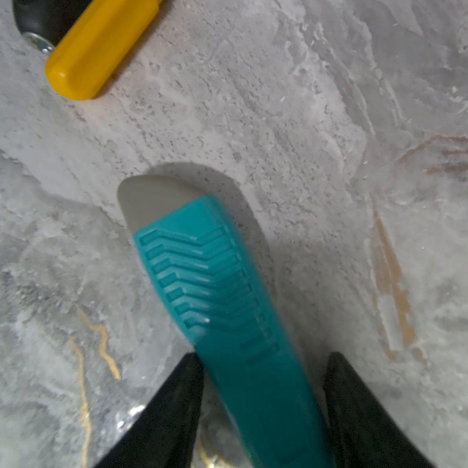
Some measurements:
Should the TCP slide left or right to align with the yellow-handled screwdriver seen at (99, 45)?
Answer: Left, no doubt.
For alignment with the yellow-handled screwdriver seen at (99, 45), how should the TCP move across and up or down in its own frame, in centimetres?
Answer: Move 6.1 cm left and 9.9 cm up.
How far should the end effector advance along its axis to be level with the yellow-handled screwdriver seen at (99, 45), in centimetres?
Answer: About 5.0 cm, forward only.
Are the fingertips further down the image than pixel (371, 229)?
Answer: Yes.
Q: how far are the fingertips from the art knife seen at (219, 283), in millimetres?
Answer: 41 mm, roughly.
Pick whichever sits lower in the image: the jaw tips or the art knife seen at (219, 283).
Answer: The jaw tips are lower in the image.
